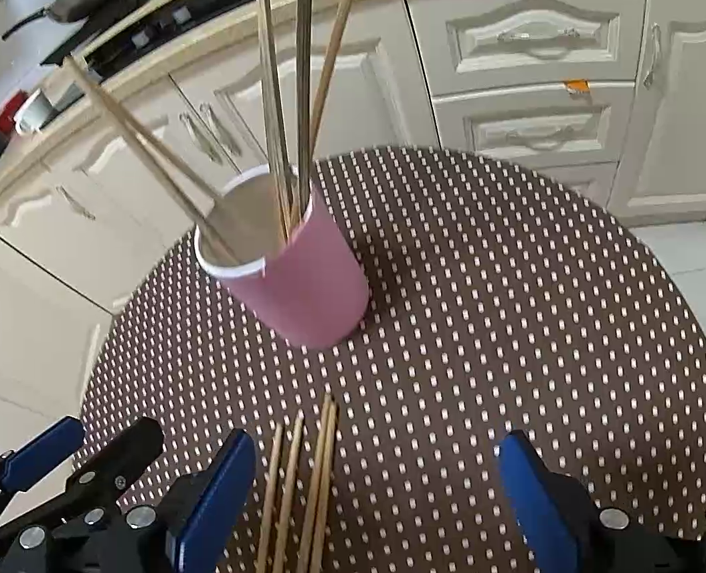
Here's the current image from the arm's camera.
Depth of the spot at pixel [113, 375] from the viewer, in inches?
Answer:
14.2 in.
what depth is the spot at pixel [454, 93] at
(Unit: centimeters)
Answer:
65.7 cm.
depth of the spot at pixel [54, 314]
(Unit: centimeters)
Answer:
108.6 cm.
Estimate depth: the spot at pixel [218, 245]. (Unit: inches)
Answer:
9.8 in.
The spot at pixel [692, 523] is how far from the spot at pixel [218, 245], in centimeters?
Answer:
35.0 cm.
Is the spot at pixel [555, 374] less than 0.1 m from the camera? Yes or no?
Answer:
No.
